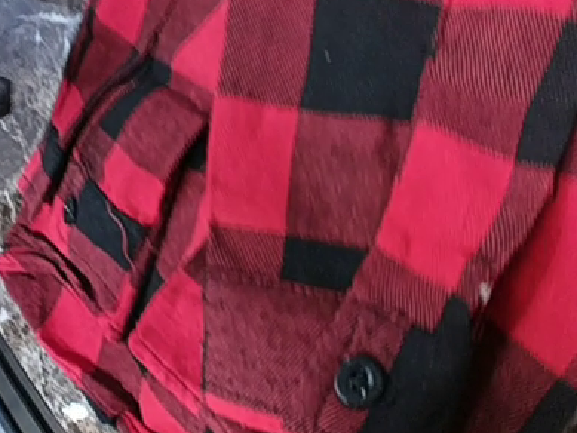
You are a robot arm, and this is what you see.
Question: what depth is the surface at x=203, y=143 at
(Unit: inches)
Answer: Maybe 6.7 inches.

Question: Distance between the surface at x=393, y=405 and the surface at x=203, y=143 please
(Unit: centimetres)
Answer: Around 10.5 centimetres.

